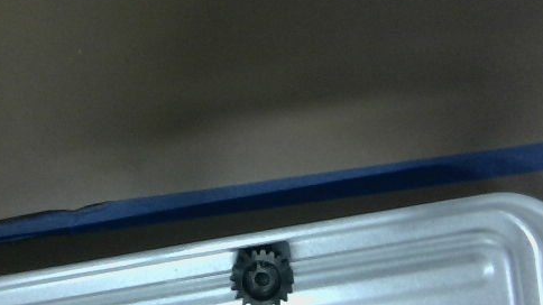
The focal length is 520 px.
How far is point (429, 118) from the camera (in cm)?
18.0
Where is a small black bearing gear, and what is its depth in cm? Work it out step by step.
Location: (263, 276)
Opposite edges: (231, 280), (293, 280)
Size in the image = 293 - 231 = 62 px
Actual size ≈ 2.1 cm
Depth = focal length · actual size / size in the image = 520 · 2.1 / 62 = 17.6 cm
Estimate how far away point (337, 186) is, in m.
0.184
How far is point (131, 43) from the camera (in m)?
0.182
